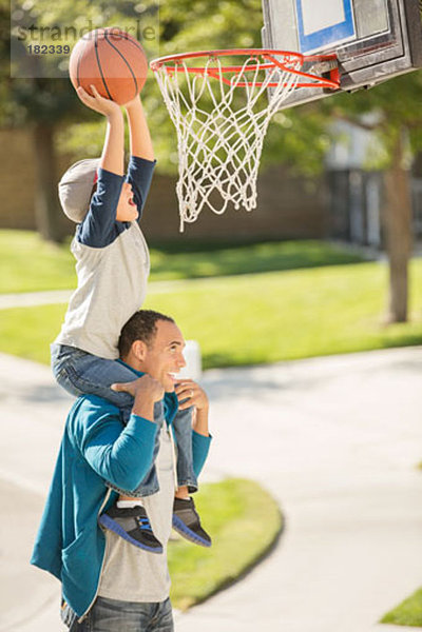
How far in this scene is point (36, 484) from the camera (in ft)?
44.4

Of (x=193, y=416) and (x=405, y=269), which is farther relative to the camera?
(x=405, y=269)

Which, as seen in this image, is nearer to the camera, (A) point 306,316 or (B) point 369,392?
(B) point 369,392

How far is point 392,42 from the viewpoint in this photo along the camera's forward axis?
6.64m

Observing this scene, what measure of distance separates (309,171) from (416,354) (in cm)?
315

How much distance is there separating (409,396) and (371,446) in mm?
3532

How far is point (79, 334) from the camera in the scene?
5319mm

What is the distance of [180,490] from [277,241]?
45035 millimetres

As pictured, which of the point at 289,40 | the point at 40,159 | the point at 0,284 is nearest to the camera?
the point at 289,40

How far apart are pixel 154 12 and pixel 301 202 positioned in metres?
31.0

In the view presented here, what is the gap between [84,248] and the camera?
5.37m

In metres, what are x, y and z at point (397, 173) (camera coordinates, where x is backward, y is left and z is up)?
(-25.76, -2.89, 2.22)

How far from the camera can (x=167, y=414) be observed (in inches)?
219

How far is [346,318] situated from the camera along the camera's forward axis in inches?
1081

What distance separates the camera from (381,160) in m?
25.6

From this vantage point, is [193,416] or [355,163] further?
[355,163]

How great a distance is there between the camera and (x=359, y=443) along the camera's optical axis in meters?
15.7

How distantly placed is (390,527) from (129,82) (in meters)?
6.57

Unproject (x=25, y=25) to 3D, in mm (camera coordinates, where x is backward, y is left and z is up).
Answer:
(-26499, 2952, 4634)

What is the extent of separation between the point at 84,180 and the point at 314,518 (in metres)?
7.02

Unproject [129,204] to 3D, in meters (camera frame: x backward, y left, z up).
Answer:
(-5.45, 0.27, 0.37)

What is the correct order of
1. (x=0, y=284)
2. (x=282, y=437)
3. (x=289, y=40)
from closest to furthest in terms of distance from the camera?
(x=289, y=40)
(x=282, y=437)
(x=0, y=284)

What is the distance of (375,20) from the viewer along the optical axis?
6845 mm
